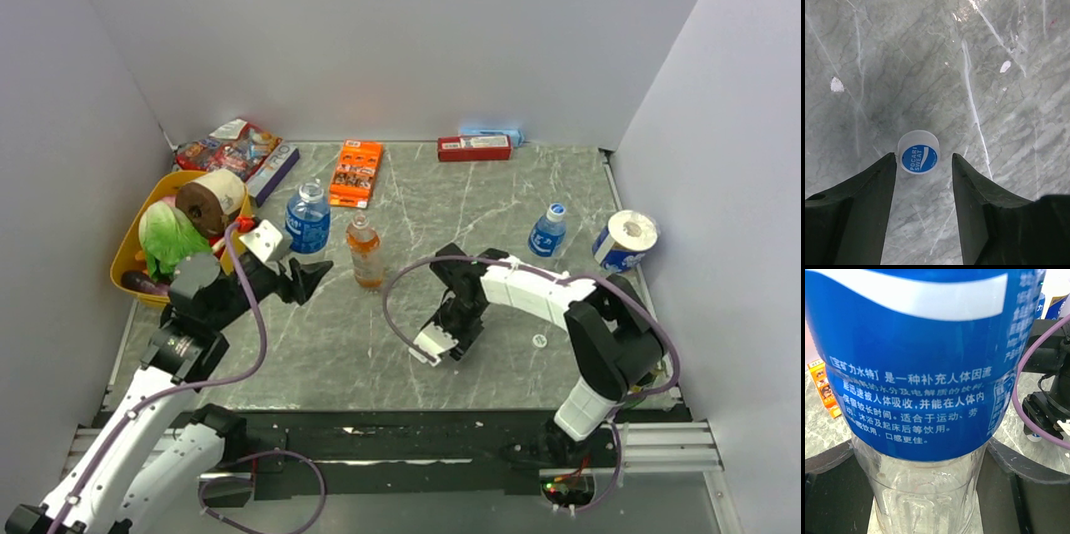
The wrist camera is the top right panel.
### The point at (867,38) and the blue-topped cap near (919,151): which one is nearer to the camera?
The point at (867,38)

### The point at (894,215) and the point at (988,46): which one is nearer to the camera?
The point at (988,46)

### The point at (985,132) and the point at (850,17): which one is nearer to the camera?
The point at (850,17)

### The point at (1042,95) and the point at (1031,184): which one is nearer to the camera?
The point at (1042,95)

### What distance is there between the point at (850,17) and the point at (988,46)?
Roughly 3 inches

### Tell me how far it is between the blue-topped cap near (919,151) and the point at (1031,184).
Roughly 5 inches

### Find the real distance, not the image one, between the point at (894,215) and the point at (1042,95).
Roughly 6 inches

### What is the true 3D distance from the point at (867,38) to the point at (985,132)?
Roughly 4 inches

